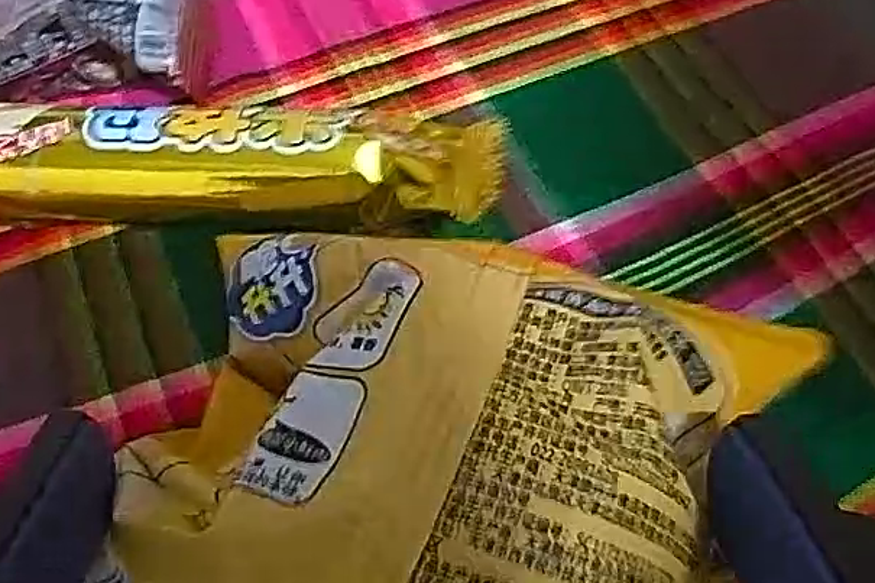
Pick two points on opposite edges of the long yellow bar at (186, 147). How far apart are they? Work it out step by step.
Physical size ~ 2.3 cm
Opposite edges: (184, 220), (188, 104)
Apparent size = sqrt((188 - 184)**2 + (220 - 104)**2) = 116 px
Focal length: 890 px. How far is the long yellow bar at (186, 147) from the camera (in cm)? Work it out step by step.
Depth = focal length * physical size / apparent size = 890 * 2.3 / 116 = 17.6 cm
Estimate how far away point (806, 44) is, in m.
0.21
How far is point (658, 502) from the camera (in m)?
0.10
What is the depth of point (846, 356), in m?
0.15
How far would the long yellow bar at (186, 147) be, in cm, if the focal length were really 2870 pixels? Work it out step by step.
Depth = focal length * physical size / apparent size = 2870 * 2.3 / 116 = 56.9 cm
